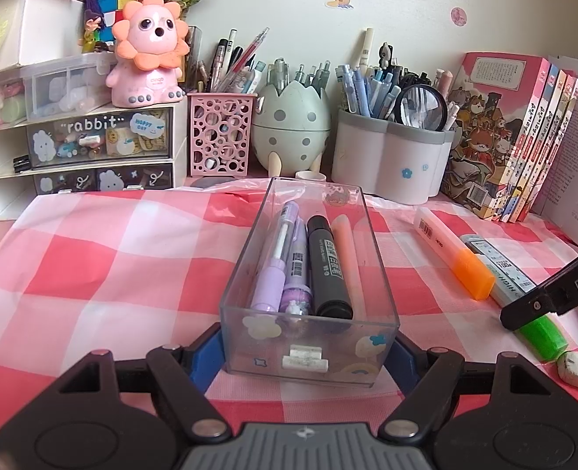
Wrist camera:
Is pixel (198, 227) further back in the scene than the egg-shaped holder near (291, 126)? Return a boolean.
Answer: false
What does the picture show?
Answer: A gripper is around a clear container of pens on a pink and white checked cloth, with pen holders, drawers and books behind it.
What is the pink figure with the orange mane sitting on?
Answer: The pink figure is sitting on top of a small set of drawers with a white frame.
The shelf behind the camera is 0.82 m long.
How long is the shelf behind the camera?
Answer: The shelf behind the camera is 0.82 m long.
Camera distance of pixel (92, 298) in centimetres? Roughly is fine. Leave out the unit.
Answer: 17
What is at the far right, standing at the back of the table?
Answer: A row of books
